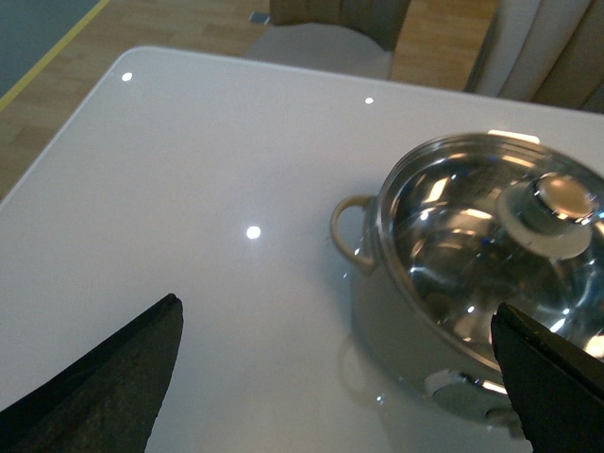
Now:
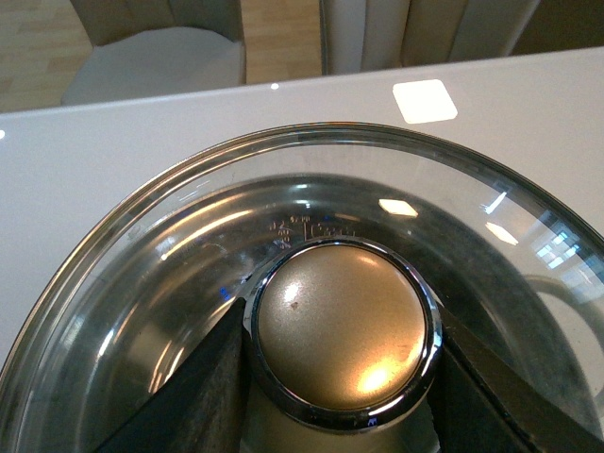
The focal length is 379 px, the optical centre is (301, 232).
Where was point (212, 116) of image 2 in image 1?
[403, 103]
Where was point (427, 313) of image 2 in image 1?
moved
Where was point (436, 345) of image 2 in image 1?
moved
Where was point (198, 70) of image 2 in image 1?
[352, 66]
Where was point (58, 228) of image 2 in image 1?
[291, 147]
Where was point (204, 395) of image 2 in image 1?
on the gripper
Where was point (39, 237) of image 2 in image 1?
[278, 149]
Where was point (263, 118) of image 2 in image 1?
[441, 115]
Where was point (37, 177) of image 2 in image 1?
[276, 110]
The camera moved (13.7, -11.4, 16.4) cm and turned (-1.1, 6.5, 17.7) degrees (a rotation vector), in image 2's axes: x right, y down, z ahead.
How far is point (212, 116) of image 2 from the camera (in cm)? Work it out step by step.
Same point in image 1: (403, 103)
Lens distortion: small
Without the rotation = (403, 103) rotated by (1.1, -6.5, -17.7) degrees = (315, 79)
Shift in x = 315 - 212 = 103 px
Pixels from centre = 315 - 301 = 14 px
Depth = (focal length * move right - pixels from centre * move ahead) / shift = (379 * 13.7 - 14 * 16.4) / 103 = (5192.3 - 229.6) / 103 = 4962.7 / 103 = 48.2 cm
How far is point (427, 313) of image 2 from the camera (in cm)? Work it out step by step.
Same point in image 1: it moved, so can't triangulate
Estimated depth ≈ 8.5 cm
